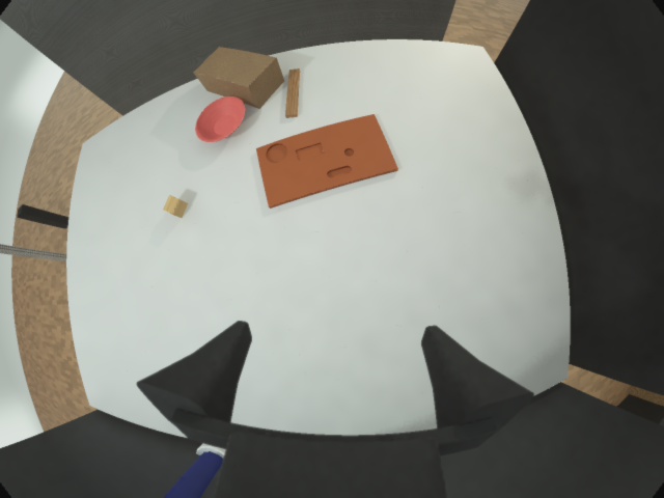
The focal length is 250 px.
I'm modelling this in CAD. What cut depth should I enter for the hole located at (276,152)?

0.2 inches

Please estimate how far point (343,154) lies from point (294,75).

8.3 inches

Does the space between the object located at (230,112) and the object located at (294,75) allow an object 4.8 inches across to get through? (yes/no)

no

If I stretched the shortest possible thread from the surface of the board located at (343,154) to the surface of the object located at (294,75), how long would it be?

1.7 inches

